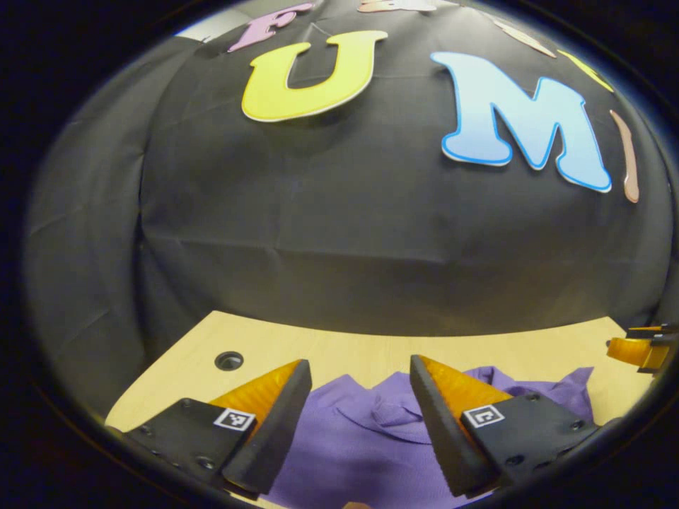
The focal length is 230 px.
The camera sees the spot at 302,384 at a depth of 119 mm.
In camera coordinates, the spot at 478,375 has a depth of 285 mm.
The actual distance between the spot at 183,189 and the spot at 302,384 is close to 654 mm.
